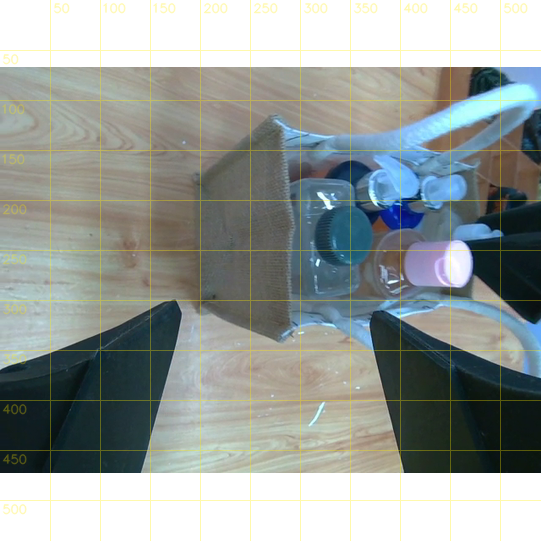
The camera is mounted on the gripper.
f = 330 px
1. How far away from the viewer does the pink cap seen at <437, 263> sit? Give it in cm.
20.6
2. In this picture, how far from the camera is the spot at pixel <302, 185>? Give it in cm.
19.8
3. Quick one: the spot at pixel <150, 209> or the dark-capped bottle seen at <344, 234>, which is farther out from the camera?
spot at pixel <150, 209>
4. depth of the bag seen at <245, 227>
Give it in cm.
25.2
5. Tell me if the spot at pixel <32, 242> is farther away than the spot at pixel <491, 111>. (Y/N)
Y
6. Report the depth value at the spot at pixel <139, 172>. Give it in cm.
29.9
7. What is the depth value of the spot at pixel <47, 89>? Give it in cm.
26.3
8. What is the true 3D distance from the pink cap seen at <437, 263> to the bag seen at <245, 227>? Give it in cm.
13.6
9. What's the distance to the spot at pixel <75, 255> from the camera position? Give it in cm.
27.5
